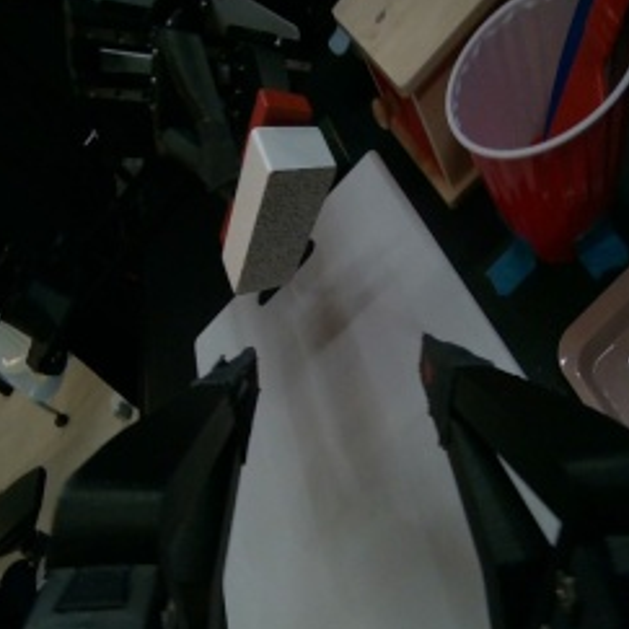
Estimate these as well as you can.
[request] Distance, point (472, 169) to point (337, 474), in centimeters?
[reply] 20.7 centimeters
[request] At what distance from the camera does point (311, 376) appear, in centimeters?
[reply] 35.9 centimeters
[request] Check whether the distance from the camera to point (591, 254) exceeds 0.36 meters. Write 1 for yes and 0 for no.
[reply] 0
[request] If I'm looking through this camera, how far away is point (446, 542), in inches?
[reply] 9.6 inches
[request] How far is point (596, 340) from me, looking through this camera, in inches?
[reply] 9.1 inches
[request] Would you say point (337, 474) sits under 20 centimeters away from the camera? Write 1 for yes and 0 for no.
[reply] 0
